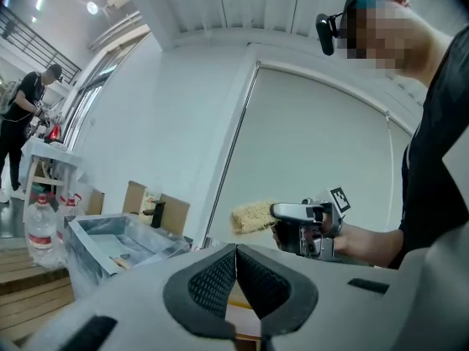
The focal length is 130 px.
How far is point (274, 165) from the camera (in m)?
1.007
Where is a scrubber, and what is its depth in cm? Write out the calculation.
Position in the image: (252, 216)
Opposite edges: (230, 222), (270, 214)
Apparent span = sqrt((270 - 230)^2 + (222 - 214)^2) = 41 px
Real span: about 7.0 cm
Depth = focal length * real span / apparent span = 130 * 7.0 / 41 = 22.2 cm
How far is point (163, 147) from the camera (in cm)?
88.6
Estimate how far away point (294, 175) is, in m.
0.978
